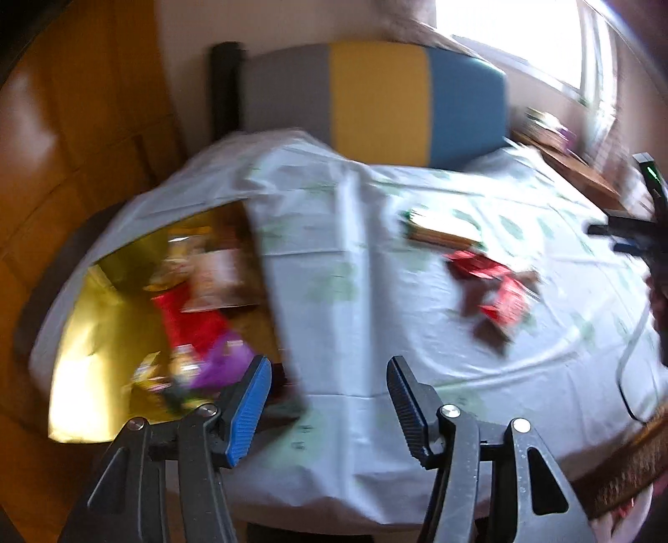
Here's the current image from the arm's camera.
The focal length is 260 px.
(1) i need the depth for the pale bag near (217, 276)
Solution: 23.2 cm
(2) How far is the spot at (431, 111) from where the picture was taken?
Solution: 74.5 cm
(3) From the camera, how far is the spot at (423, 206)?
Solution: 36.0 cm
